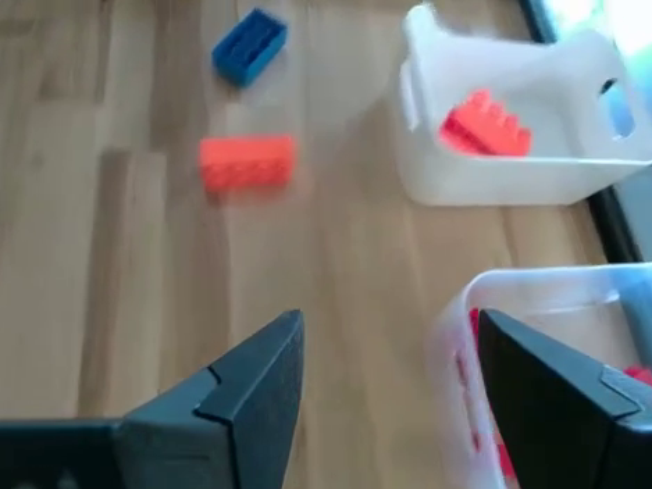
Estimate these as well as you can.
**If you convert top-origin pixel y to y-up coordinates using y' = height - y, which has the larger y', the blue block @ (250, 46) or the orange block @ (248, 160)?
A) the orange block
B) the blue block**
B

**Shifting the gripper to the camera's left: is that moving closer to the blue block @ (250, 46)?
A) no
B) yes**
B

